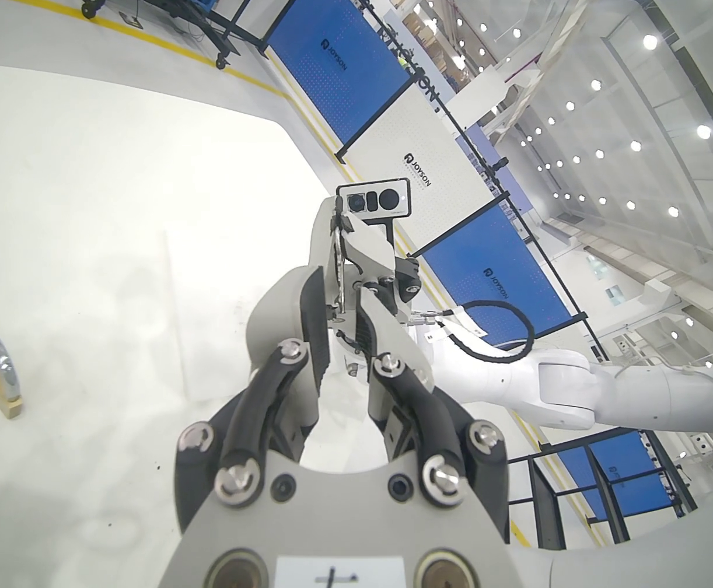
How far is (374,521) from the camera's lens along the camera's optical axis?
0.053 meters

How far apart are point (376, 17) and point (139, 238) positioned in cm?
352.6

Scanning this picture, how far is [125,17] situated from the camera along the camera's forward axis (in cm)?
147.7

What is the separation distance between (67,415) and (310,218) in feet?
1.579

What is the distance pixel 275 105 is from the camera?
2.579m

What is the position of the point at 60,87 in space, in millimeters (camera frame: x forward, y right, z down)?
(273, -339, -237)

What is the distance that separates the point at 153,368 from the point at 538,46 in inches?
258.69

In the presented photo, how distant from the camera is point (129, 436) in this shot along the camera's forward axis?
0.661ft

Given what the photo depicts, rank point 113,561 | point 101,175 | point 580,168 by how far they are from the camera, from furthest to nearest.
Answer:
point 580,168 > point 101,175 > point 113,561

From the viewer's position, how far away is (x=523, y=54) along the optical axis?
14.547 ft

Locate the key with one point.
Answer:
[342,276]

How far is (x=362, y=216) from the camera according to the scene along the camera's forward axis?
25.7 centimetres

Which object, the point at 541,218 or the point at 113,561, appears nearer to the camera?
the point at 113,561

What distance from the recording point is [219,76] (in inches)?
79.73

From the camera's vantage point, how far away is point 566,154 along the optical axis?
581.1cm

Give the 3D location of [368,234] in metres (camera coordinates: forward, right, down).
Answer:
(0.146, 0.006, -0.031)

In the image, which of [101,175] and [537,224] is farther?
[537,224]

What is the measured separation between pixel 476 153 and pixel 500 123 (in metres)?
4.226
